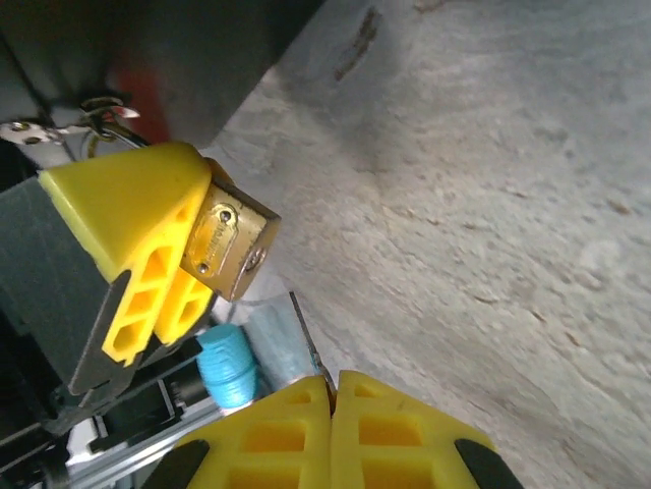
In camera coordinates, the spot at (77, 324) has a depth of 4.0 inches.
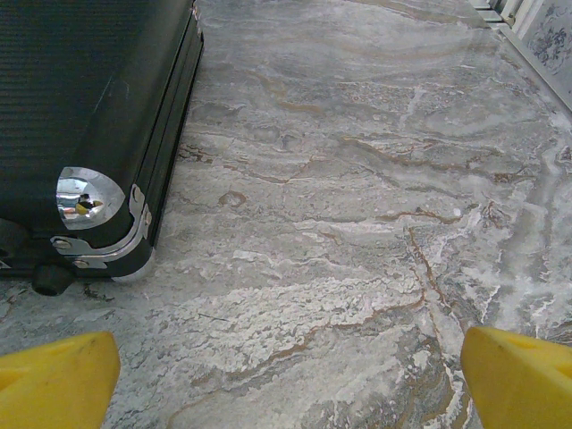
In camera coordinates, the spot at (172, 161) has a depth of 7.5 inches.
